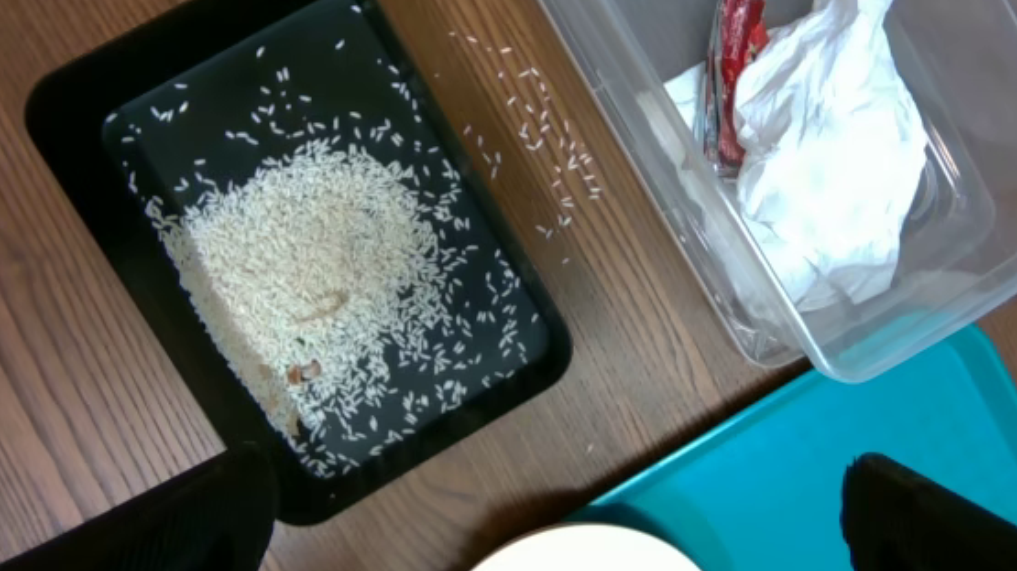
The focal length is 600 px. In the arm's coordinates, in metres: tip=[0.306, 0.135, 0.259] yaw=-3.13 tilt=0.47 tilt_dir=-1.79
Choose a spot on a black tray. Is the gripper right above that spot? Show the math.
Black tray: at (297, 6)
Where the gripper would land: (512, 325)
Gap right in the picture ≈ -0.126 m
Gap up in the picture ≈ 0.184 m
Picture right, in the arm's axes = (cos(yaw), sin(yaw)) = (cos(-3.13), sin(-3.13)) = (-1.000, -0.012)
Picture up, in the arm's axes = (-sin(yaw), cos(yaw)) = (0.012, -1.000)
Move = gap right × picture right + gap up × picture up = -0.126 × (-1.000, -0.012) + 0.184 × (0.012, -1.000) = (0.128, -0.182) m
Target = tip + move = (0.306, 0.135) + (0.128, -0.182) = (0.434, -0.047) m
Length of the move = √(0.128² + (-0.182)²) = 0.223 m
Lined up (within 0.02 m)? 0.223 ≥ 0.02, so no
